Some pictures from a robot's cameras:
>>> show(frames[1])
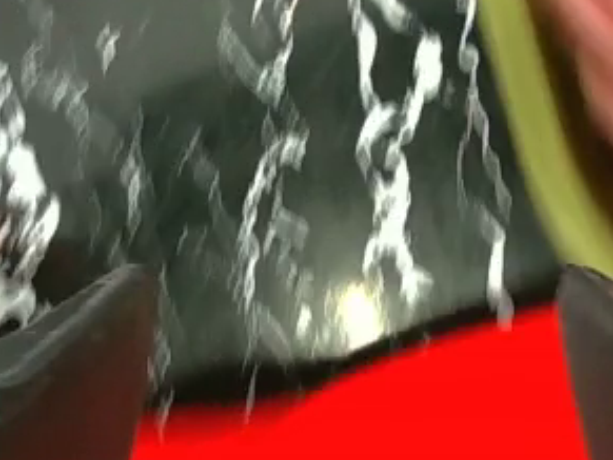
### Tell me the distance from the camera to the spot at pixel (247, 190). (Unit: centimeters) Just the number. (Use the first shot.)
38.6

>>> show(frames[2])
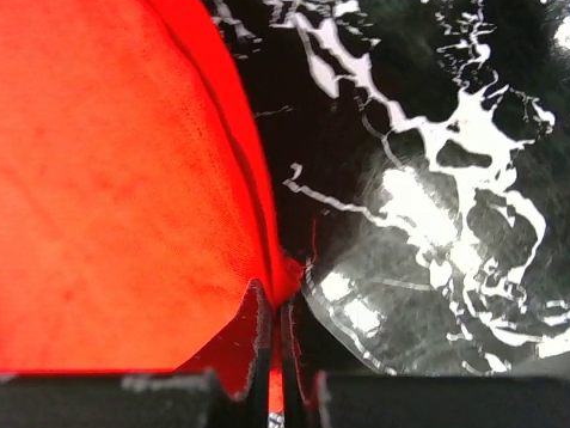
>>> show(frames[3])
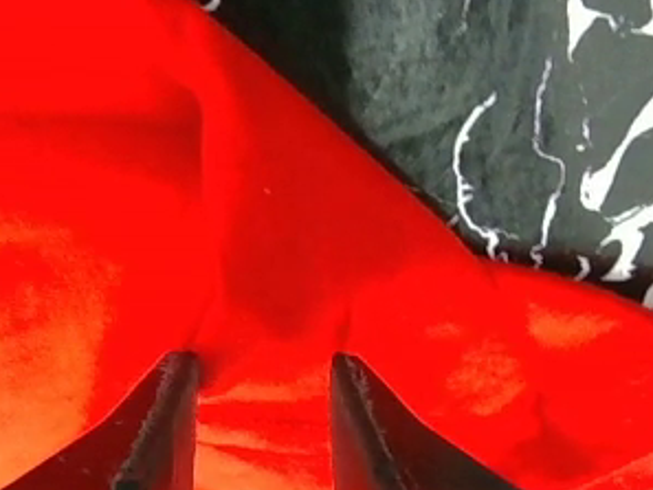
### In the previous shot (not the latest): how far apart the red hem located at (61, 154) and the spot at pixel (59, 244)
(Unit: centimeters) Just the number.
5.9

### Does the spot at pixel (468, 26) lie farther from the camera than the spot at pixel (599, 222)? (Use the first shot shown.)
Yes.

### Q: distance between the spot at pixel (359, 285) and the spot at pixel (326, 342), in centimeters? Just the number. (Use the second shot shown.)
11.5

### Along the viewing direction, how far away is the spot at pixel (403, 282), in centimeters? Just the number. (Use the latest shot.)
16.1

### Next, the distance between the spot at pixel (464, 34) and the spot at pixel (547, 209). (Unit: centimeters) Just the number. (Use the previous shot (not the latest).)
6.5

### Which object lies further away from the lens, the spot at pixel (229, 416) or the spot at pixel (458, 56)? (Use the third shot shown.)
spot at pixel (229, 416)

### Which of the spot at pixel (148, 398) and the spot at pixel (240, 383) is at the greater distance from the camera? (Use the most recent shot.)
spot at pixel (240, 383)

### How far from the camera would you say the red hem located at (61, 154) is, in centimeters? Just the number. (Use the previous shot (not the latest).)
23.0

